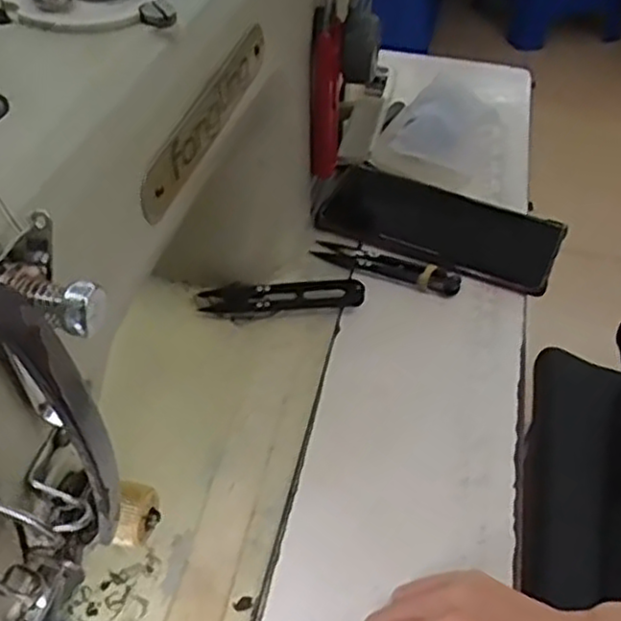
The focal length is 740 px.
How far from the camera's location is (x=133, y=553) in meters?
0.352

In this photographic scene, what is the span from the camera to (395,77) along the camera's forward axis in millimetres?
641

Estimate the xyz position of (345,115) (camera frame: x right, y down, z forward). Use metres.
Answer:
(0.025, -0.138, 0.527)

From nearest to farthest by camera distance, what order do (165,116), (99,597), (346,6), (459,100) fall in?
(165,116), (99,597), (346,6), (459,100)

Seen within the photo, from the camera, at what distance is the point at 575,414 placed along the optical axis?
40.13 inches

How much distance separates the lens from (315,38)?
40.5cm

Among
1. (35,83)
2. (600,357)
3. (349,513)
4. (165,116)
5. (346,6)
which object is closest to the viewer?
(35,83)

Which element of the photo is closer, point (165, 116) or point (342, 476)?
point (165, 116)

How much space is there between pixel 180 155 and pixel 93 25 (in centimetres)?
4.9

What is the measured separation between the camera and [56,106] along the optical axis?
0.703ft

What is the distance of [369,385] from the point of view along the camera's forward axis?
1.414 feet

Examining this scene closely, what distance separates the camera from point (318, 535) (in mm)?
360

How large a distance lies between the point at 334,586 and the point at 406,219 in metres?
0.312

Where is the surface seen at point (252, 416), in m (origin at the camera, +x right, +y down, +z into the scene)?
(-0.032, 0.059, 0.412)

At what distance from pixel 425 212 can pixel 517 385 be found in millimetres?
179

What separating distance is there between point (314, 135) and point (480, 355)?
0.551 ft

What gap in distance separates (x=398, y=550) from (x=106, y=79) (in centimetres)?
25.3

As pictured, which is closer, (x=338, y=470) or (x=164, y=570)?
(x=164, y=570)

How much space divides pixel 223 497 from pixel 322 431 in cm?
6.5

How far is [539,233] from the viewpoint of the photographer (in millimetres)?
527

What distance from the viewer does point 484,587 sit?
299mm

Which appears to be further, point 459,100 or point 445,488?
point 459,100

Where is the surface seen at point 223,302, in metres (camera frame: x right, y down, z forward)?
(-0.055, -0.005, 0.467)
